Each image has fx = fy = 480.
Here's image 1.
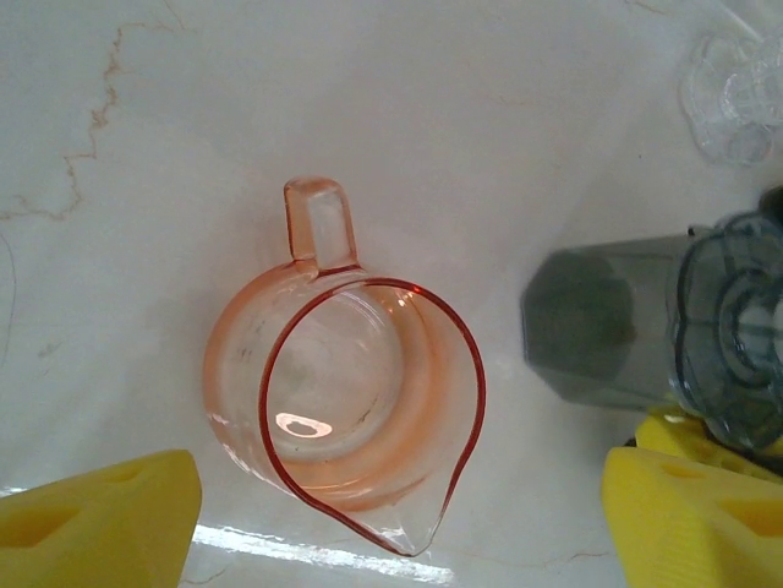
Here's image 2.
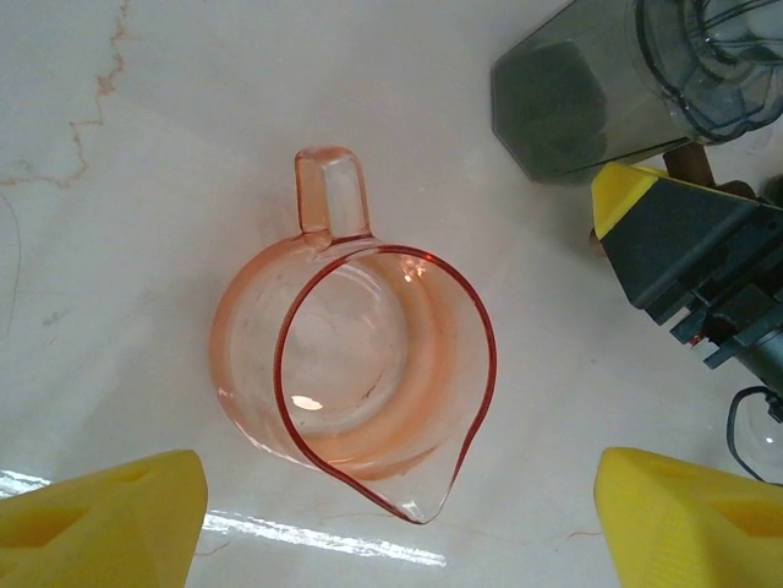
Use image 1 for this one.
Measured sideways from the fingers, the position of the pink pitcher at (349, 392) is 2.3 cm left.
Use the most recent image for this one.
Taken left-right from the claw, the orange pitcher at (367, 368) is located 1.4 cm left.
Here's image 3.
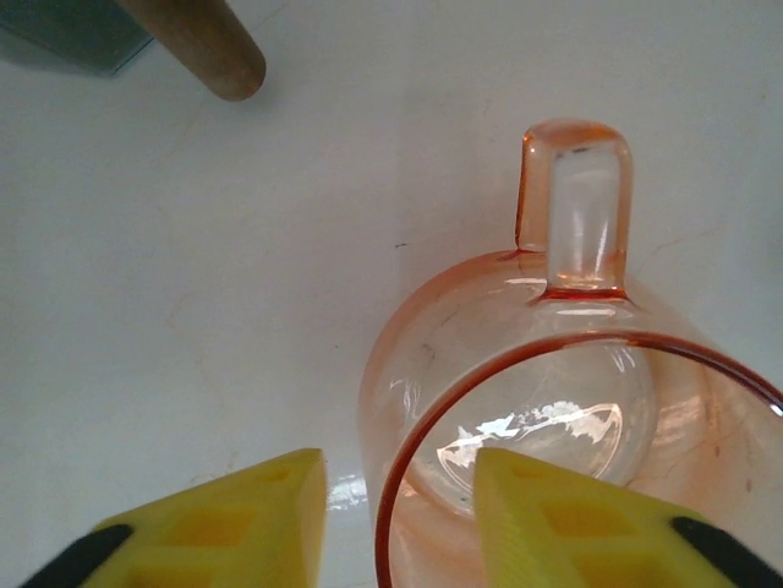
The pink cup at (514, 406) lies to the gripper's right.
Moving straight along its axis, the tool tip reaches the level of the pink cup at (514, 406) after 6.0 cm.
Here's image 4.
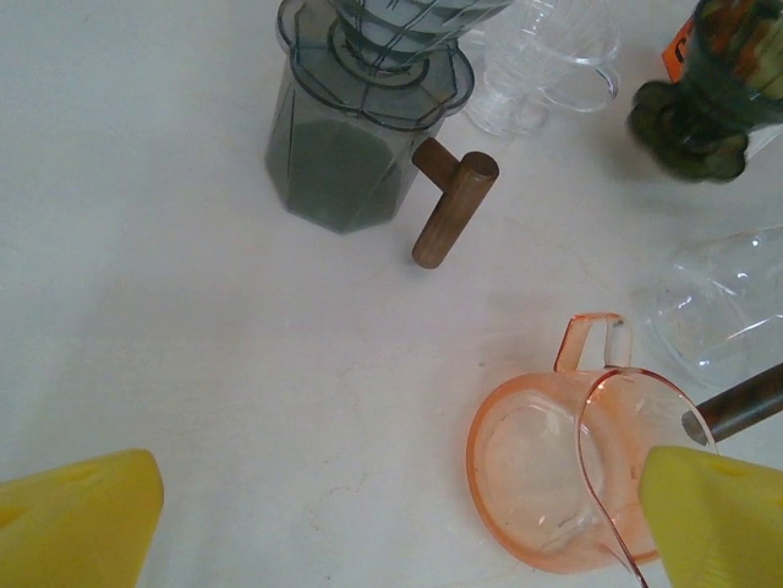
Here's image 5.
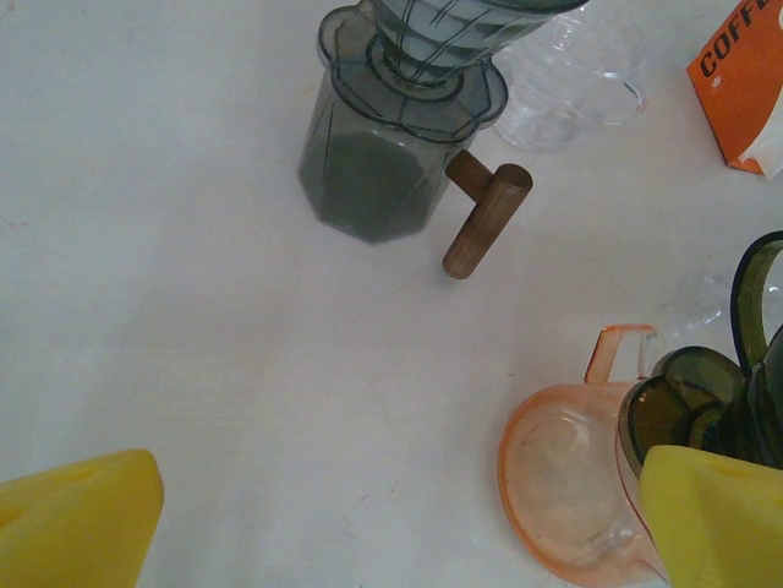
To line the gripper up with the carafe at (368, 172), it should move 1.5 cm left and 2.1 cm up.
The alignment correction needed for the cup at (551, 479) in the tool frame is 8.7 cm right and 13.9 cm down.
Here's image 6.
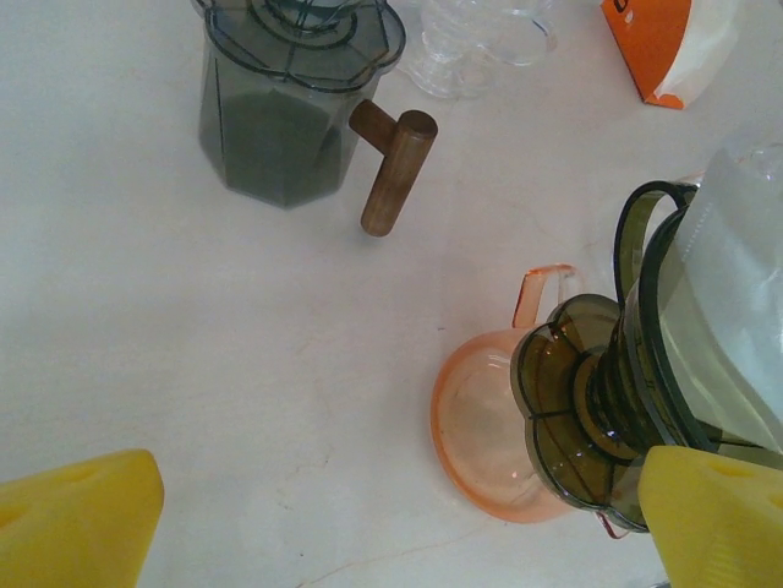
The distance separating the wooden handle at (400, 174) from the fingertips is 17.3 cm.
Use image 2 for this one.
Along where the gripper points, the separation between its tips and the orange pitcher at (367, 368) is 12.8 cm.
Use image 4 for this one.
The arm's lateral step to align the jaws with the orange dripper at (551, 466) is 9.1 cm right.
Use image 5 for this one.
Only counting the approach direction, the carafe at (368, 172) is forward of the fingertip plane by 18.2 cm.
